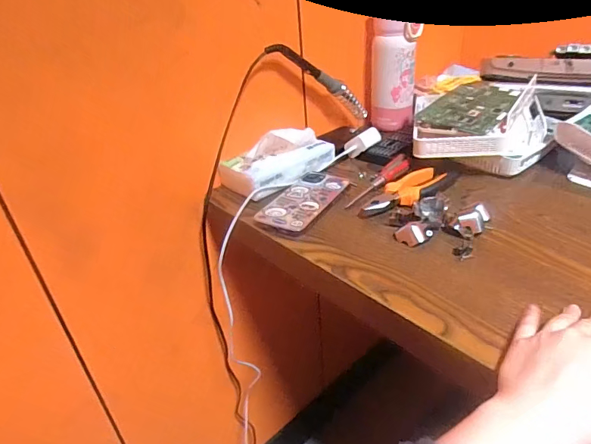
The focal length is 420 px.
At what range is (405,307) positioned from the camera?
383 mm

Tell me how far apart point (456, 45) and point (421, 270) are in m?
0.65

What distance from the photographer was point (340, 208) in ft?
1.71

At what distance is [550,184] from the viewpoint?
54.6cm

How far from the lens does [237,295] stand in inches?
27.65

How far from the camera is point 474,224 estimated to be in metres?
0.45

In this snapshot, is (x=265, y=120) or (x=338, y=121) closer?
(x=265, y=120)

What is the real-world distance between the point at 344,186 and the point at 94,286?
34.1 centimetres

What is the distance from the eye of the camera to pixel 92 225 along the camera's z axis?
0.50 metres

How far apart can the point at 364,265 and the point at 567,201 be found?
281 mm

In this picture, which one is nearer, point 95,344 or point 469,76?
point 95,344

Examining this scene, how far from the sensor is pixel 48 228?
0.45 metres

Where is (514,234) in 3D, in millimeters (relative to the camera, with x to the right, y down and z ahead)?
(240, 14, 456)

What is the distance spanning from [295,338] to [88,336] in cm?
41.1

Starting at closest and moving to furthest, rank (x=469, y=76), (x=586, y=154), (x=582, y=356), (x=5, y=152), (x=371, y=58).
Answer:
(x=582, y=356) → (x=5, y=152) → (x=586, y=154) → (x=371, y=58) → (x=469, y=76)

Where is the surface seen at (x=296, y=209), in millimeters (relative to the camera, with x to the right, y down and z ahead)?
(1, -15, 517)

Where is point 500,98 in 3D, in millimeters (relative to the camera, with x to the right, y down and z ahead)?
(290, -175, 590)

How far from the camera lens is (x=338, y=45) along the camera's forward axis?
64.7 cm

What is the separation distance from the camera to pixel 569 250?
43.0 centimetres

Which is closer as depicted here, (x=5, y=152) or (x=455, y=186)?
(x=5, y=152)

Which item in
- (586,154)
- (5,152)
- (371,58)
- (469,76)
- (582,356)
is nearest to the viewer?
(582,356)

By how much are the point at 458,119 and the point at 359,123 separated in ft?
0.64

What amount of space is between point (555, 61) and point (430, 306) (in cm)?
49.1
